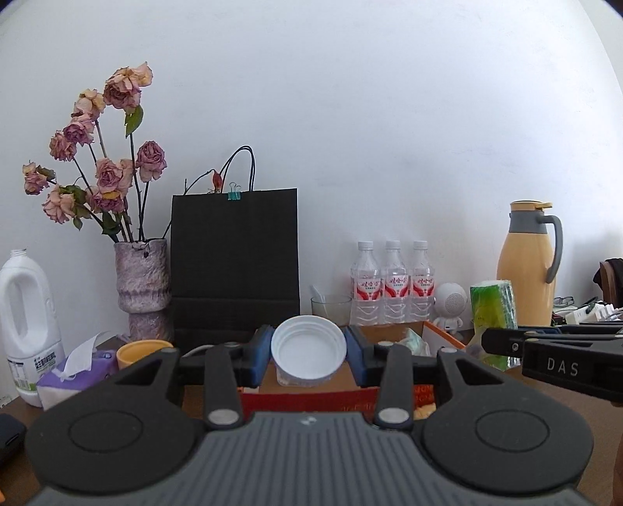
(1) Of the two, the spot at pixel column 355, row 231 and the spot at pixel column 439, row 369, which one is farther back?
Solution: spot at pixel column 355, row 231
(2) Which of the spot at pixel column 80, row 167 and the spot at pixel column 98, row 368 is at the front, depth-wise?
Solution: spot at pixel column 98, row 368
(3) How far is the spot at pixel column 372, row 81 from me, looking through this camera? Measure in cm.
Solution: 60.9
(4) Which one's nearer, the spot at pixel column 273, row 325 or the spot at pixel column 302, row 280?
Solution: spot at pixel column 273, row 325
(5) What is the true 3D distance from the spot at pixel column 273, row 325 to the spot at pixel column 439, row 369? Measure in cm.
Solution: 47.0
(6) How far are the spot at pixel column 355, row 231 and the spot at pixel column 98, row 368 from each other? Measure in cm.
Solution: 56.1
